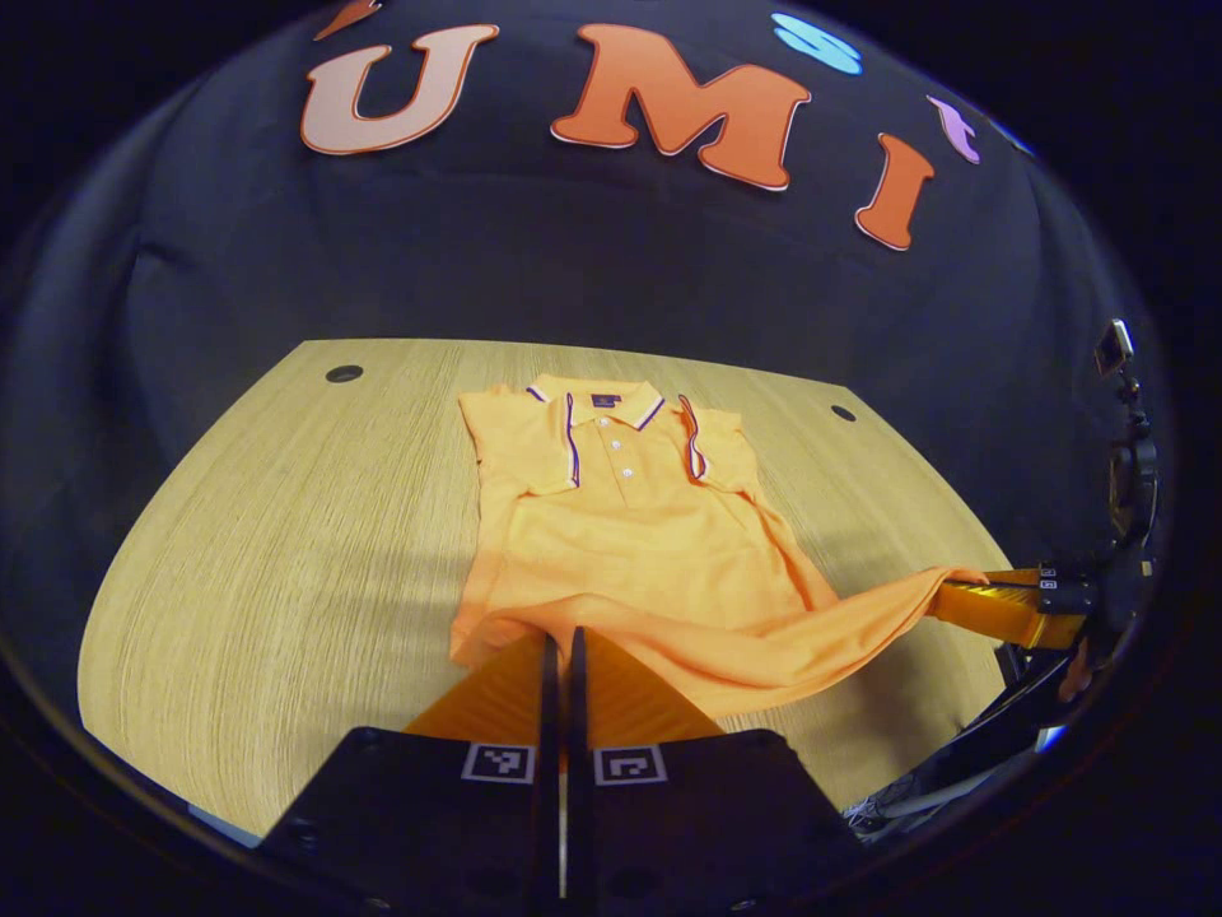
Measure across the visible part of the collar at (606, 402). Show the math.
Real size ≈ 16.8 cm
Endpoints: (537, 398), (664, 406)
Size in pixels = √((664 - 537)² + (406 - 398)²) = 127 px
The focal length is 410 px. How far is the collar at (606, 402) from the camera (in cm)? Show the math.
Depth = focal length × real size / size in pixels = 410 × 16.8 / 127 = 54.2 cm
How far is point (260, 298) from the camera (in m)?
0.511
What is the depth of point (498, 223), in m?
0.505
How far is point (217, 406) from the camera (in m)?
0.547
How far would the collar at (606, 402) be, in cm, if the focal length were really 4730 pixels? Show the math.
Depth = focal length × real size / size in pixels = 4730 × 16.8 / 127 = 625.7 cm
